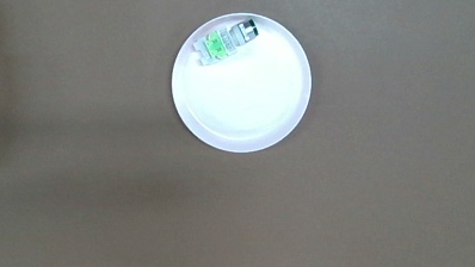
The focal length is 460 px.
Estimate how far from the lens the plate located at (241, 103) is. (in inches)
24.9 inches
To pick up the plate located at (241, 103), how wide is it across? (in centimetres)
18.5 centimetres
